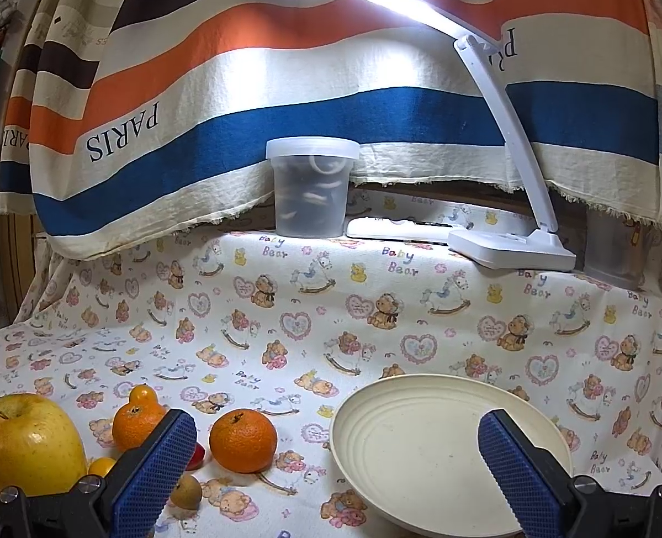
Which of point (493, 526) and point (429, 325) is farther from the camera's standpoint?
point (429, 325)

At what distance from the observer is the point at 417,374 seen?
31.2 centimetres

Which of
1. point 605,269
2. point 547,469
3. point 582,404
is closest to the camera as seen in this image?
point 547,469

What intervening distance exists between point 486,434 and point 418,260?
229 mm

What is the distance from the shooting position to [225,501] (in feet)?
0.575

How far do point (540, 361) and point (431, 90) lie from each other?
1.016 feet

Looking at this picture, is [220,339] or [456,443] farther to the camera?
[220,339]

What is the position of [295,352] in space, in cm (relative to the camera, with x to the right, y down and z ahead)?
(-4.0, 9.1, 36.3)

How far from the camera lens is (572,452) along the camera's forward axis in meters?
0.232

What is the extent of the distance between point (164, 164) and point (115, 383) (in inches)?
9.86

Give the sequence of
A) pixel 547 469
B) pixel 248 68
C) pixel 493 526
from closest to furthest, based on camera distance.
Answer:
1. pixel 547 469
2. pixel 493 526
3. pixel 248 68

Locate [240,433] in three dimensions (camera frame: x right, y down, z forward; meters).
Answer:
(-0.062, 0.109, 0.203)

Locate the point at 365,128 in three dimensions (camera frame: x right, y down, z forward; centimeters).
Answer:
(3.9, -16.2, 36.7)

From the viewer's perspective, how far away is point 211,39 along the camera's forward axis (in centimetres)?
30.9

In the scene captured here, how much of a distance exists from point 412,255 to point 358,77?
0.732 feet

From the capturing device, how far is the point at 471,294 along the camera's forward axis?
0.974 feet

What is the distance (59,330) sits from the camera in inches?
17.15

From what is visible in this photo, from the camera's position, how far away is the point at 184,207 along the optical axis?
348 millimetres

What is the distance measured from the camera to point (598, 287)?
0.257 m

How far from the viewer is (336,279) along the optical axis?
1.101 feet

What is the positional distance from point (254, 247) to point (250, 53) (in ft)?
0.743

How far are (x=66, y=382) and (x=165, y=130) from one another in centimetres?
30.9

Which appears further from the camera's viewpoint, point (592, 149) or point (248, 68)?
point (248, 68)
